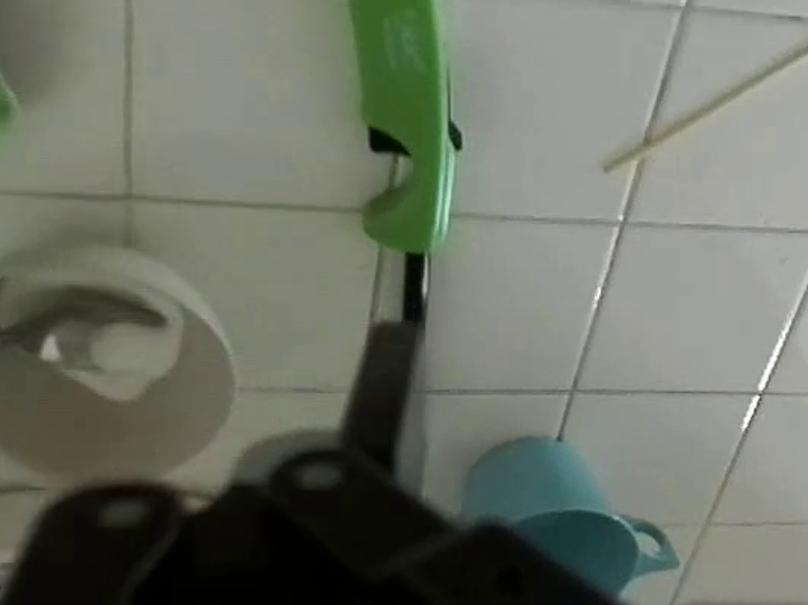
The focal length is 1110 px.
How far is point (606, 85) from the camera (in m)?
0.482
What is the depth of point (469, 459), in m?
0.605
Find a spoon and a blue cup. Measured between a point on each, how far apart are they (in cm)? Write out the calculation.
Spoon: at (56, 331), depth ≈ 47.7 cm
Blue cup: at (533, 490), depth ≈ 57.0 cm
Difference in the image plane ≈ 22.5 cm
Depth difference = 57.0 - 47.7 = 9.3 cm
Total distance = √(difference in the image plane² + depth difference²) = √(22.5² + 9.3²) = 24.3 cm
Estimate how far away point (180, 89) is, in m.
0.446
